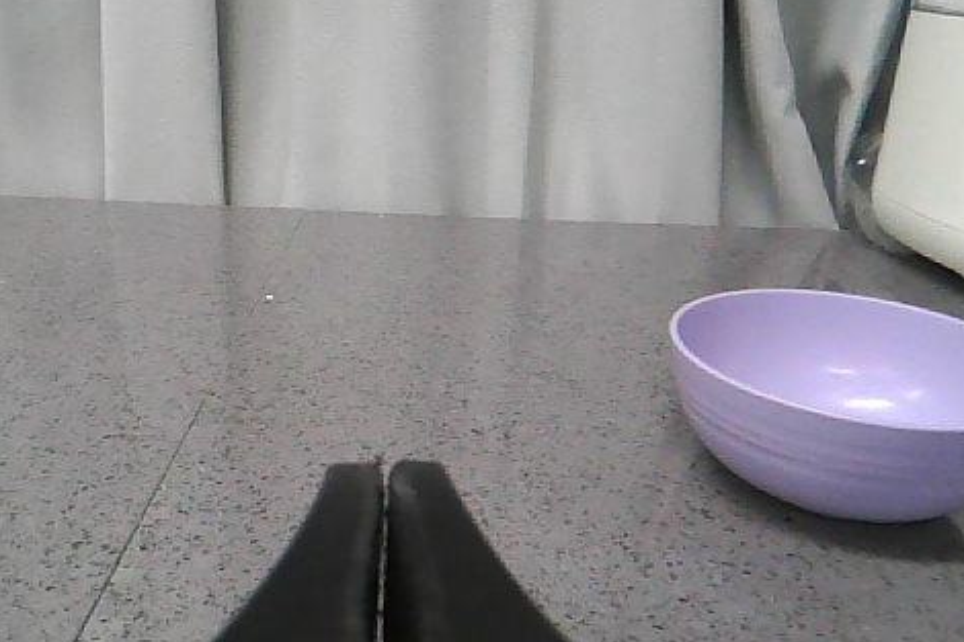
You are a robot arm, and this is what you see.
What forward advance puts the fingertips level with the lavender bowl? Use centimetres. Leave out the unit. Answer: 30.0
Relative to the gripper, how far over to the left or right is the lavender bowl? Use centimetres. Answer: right by 18.7
